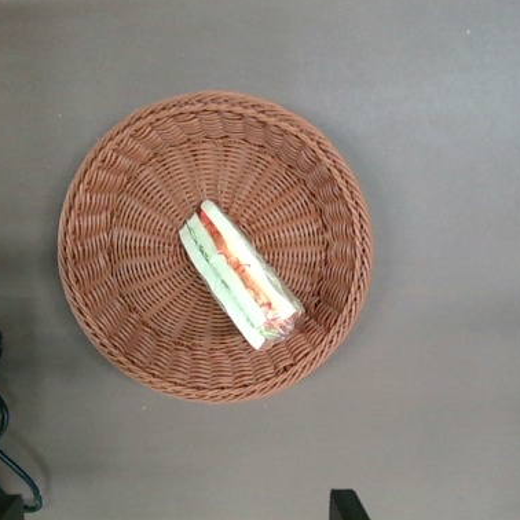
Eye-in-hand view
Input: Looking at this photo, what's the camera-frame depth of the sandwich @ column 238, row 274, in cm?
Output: 46.4
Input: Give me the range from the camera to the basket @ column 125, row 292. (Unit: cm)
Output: 54.9
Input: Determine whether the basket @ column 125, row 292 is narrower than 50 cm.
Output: yes
